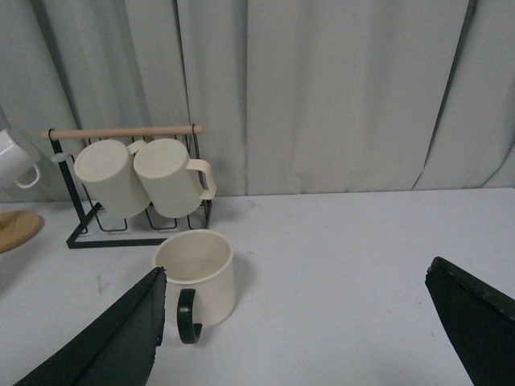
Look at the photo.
gripper aperture needed for the small white mug at (x=166, y=172)? Answer in inches. Answer in JSON.

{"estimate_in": 3.6}

